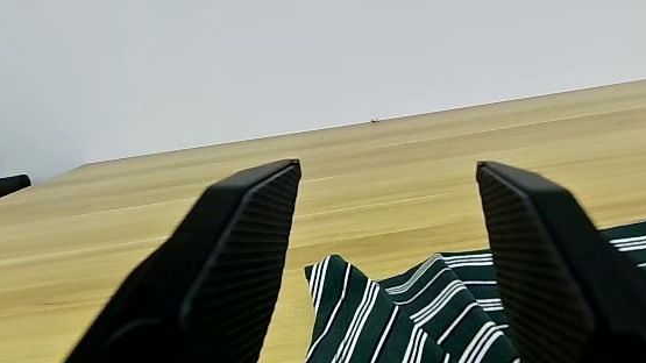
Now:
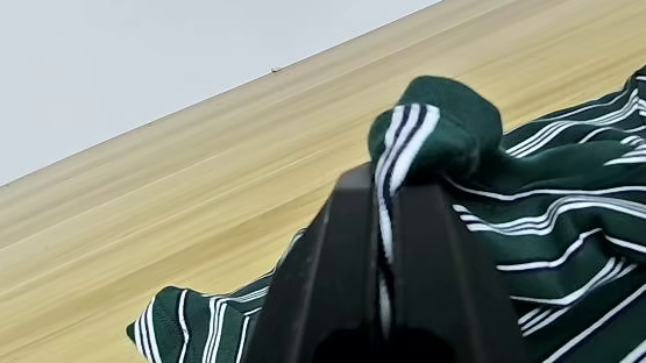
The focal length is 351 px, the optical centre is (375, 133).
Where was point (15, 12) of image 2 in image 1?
[192, 24]
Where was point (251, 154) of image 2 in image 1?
[363, 183]
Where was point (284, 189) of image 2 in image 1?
[402, 219]
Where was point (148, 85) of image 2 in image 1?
[268, 107]
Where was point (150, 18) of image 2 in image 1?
[291, 54]
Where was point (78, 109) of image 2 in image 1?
[206, 112]
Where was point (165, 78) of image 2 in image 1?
[283, 105]
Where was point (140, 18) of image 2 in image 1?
[283, 52]
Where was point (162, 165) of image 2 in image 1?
hidden
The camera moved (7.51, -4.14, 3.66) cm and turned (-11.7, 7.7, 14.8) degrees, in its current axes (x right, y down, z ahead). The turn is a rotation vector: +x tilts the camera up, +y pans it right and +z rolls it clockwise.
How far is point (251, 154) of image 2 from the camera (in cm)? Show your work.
In image 1: (363, 183)
Lens distortion: small
Corrected for the turn = (363, 183) rotated by (11.7, -7.7, -14.8) degrees = (320, 119)
Parallax in x = 320 - 251 = 69 px
Pixels from centre = 320 - 375 = -55 px
Depth = (focal length * move right - pixels from centre * move ahead) / parallax = (351 * 7.51 - (-55) * 3.66) / 69 = (2636.01 - (-201.3)) / 69 = 2837.31 / 69 = 41.1 cm
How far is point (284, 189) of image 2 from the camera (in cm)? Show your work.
In image 1: (402, 219)
Lens distortion: small
Corrected for the turn = (402, 219) rotated by (11.7, -7.7, -14.8) degrees = (366, 143)
Parallax in x = 366 - 284 = 82 px
Pixels from centre = 366 - 375 = -9 px
Depth = (focal length * move right - pixels from centre * move ahead) / parallax = (351 * 7.51 - (-9) * 3.66) / 82 = (2636.01 - (-32.94)) / 82 = 2668.95 / 82 = 32.5 cm
